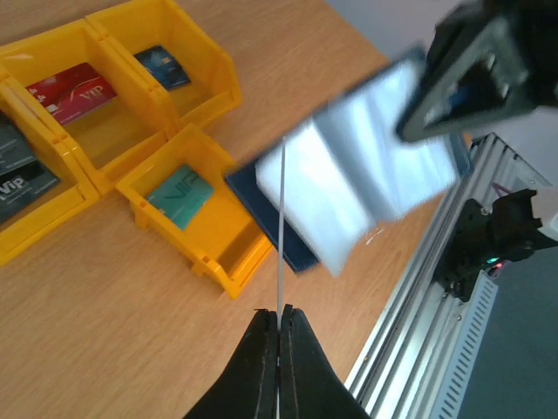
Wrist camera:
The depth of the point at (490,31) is 19 centimeters.
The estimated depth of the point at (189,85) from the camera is 52 centimeters.
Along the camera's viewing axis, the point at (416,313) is 52 centimeters out.
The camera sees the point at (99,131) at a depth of 44 centimeters.
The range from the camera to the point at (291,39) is 64 centimeters.
